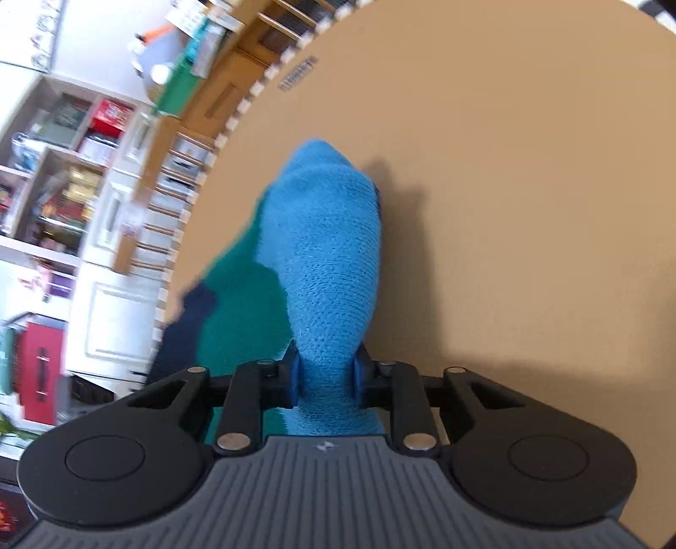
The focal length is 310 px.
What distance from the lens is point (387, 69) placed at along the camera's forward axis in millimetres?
239

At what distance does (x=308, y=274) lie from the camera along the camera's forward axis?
123 mm

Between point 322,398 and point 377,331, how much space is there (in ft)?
0.29

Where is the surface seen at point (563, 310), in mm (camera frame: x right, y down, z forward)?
(105, 12, 116)

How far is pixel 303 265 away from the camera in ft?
0.41

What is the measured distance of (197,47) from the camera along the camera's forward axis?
670 millimetres

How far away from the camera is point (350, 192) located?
0.14 m

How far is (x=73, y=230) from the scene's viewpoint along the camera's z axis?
1.01 meters

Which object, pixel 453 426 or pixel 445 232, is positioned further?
pixel 445 232

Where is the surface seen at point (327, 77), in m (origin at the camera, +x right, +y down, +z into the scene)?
(-0.006, -0.243, 0.315)

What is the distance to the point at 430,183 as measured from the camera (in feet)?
0.61

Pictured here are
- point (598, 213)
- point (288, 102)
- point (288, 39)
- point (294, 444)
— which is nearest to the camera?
point (294, 444)

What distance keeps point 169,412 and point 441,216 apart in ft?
0.55

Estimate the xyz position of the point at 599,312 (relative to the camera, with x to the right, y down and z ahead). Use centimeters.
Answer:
(11.8, 1.2, 10.2)

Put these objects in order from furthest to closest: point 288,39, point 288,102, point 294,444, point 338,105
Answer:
point 288,39, point 288,102, point 338,105, point 294,444

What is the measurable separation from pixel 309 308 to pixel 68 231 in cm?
145.3

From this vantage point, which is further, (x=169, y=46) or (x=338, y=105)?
(x=169, y=46)

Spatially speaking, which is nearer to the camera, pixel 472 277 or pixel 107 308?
pixel 472 277

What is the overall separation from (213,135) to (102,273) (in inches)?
27.46

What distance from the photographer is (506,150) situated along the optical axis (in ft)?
0.49

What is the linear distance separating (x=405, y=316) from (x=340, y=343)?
0.08m

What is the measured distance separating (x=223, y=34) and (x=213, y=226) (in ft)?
2.05

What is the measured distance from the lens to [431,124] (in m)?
0.19
